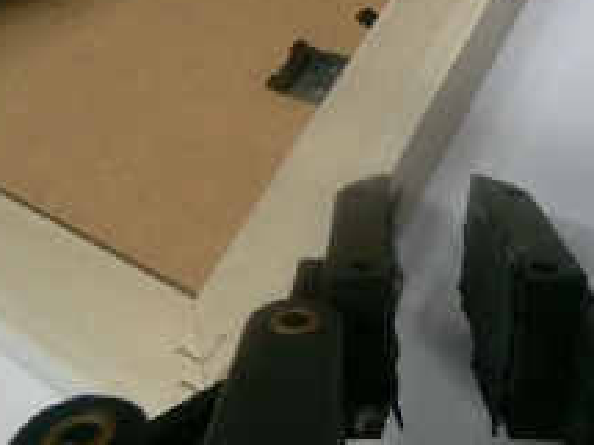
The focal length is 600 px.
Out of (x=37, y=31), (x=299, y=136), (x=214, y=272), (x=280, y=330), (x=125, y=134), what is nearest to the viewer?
(x=280, y=330)

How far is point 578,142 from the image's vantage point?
124 millimetres

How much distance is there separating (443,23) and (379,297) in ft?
0.218

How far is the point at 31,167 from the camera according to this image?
0.158 m

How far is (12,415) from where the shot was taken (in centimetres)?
14.3

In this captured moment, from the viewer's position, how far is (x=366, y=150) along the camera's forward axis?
102 millimetres

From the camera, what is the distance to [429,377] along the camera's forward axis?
0.374ft

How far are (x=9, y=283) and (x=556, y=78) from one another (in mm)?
124

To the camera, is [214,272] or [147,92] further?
[147,92]

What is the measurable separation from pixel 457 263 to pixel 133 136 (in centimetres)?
8.2

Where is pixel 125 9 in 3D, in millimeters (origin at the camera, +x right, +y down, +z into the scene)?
(-49, -61, 177)

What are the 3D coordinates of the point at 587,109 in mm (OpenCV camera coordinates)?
(65, -25, 126)

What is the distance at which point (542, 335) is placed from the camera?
71 millimetres

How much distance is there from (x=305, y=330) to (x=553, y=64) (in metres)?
0.102

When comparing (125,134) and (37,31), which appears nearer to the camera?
(125,134)

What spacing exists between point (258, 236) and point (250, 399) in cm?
4.7

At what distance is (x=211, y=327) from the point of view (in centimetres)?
9.8

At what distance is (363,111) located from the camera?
0.109 metres

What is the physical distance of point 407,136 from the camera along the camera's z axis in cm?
10.0

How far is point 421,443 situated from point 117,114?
10.7cm

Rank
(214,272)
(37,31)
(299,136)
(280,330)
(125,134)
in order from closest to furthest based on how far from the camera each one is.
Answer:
(280,330)
(214,272)
(299,136)
(125,134)
(37,31)

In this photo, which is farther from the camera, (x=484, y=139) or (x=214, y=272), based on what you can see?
(x=484, y=139)

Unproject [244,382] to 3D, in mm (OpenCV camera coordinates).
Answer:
(-5, 16, 61)
